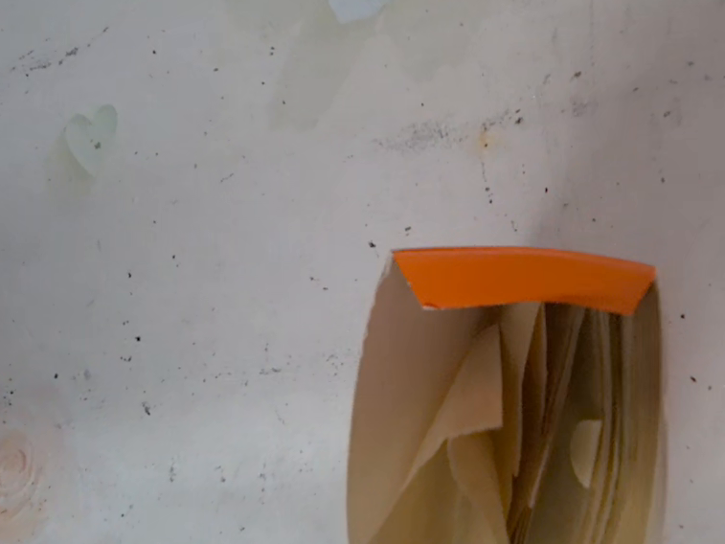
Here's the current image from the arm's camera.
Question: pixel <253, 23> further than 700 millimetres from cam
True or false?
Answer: false

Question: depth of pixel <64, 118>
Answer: approx. 372 millimetres

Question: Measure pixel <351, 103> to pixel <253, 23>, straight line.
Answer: approx. 69 millimetres

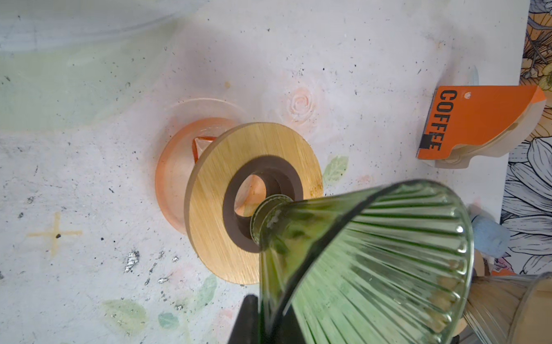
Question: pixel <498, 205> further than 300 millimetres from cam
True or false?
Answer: true

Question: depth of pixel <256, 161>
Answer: approx. 173 millimetres

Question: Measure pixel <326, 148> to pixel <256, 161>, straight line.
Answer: approx. 179 millimetres

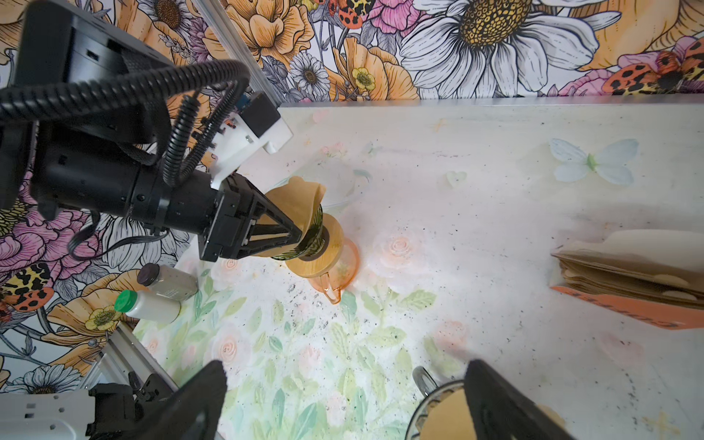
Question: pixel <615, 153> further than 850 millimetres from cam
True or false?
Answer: false

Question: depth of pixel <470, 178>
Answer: approx. 440 millimetres

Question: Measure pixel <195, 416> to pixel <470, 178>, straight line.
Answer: approx. 475 millimetres

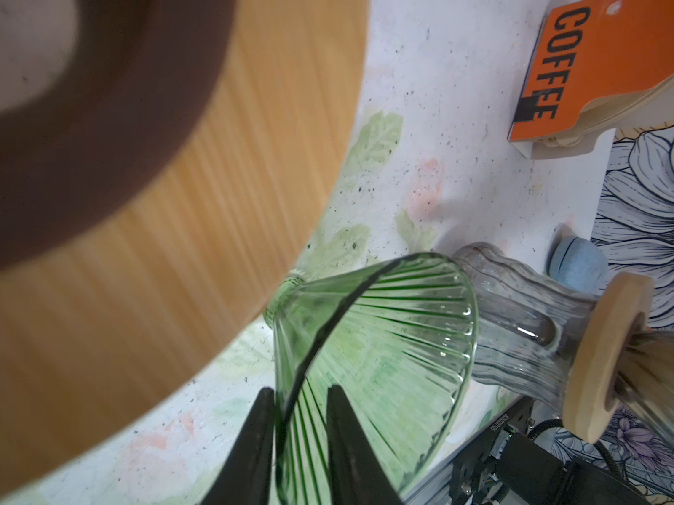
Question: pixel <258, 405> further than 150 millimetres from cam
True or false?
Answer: false

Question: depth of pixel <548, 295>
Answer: approx. 201 millimetres

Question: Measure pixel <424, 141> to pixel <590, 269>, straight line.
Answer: approx. 353 millimetres

